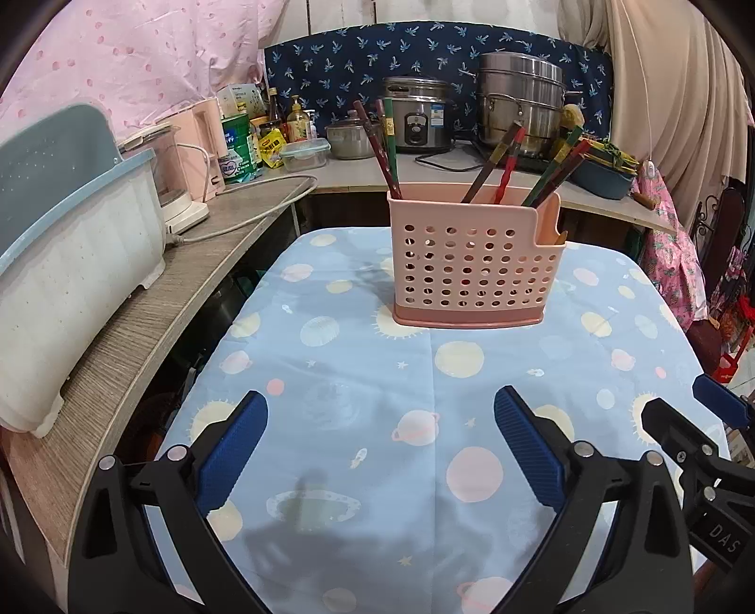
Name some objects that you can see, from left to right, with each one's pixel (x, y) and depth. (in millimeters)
- yellow bottle: [297, 121], 854 mm
- clear plastic food container: [302, 156], 715 mm
- small metal pot: [348, 138], 762 mm
- chopstick: [388, 118], 234 mm
- chopstick: [393, 186], 265 mm
- silver rice cooker: [422, 106], 718 mm
- pink plastic utensil holder: [480, 263], 268 mm
- chopstick: [486, 169], 200 mm
- chopstick: [573, 138], 163 mm
- chopstick: [576, 156], 173 mm

